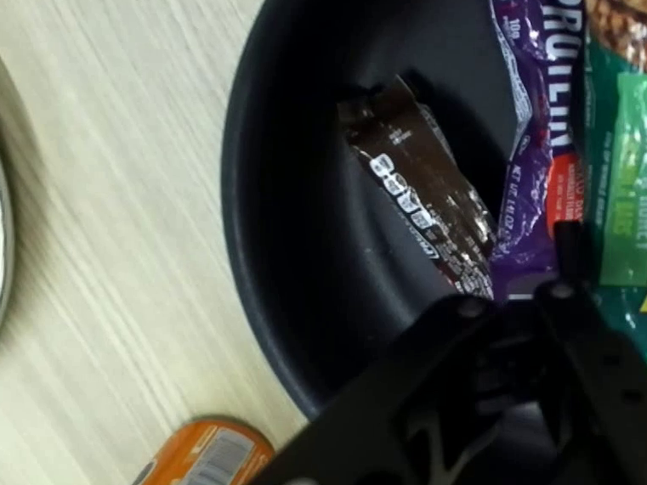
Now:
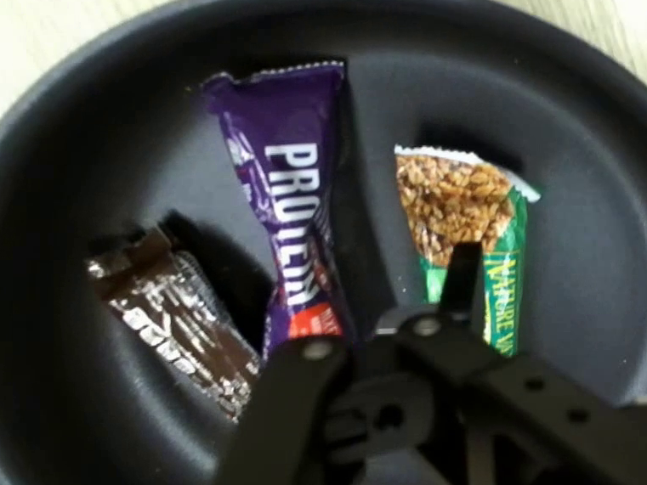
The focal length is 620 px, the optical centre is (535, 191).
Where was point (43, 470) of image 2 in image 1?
[289, 310]
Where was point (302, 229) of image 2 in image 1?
[568, 68]
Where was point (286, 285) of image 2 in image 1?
[550, 125]
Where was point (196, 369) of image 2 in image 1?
[433, 223]
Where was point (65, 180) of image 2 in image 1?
[339, 8]
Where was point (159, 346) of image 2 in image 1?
[400, 196]
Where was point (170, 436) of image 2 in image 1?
[383, 303]
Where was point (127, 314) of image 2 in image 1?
[372, 160]
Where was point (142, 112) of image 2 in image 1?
out of view
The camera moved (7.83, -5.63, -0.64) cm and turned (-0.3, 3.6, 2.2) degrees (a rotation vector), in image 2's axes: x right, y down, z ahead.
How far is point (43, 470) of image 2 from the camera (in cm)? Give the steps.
Match in image 1: (289, 310)
Lens distortion: small
With the camera's turn undone = (289, 310) rotated by (0.3, -3.6, -2.2) degrees = (248, 320)
Disparity in x = 248 − 43 = 205 px
Pixels from centre = 248 − 535 = -287 px
Depth = (focal length × move right − pixels from centre × move ahead) / disparity = (620 × 7.83 − (-287) × (-0.64)) / 205 = (4854.6 − 183.68) / 205 = 4670.92 / 205 = 22.8 cm
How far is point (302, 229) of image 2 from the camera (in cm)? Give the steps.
Match in image 1: (568, 68)
Lens distortion: small
With the camera's turn undone = (568, 68) rotated by (0.3, -3.6, -2.2) degrees = (524, 64)
Disparity in x = 524 − 302 = 222 px
Pixels from centre = 524 − 535 = -11 px
Depth = (focal length × move right − pixels from centre × move ahead) / disparity = (620 × 7.83 − (-11) × (-0.64)) / 222 = (4854.6 − 7.04) / 222 = 4847.56 / 222 = 21.8 cm
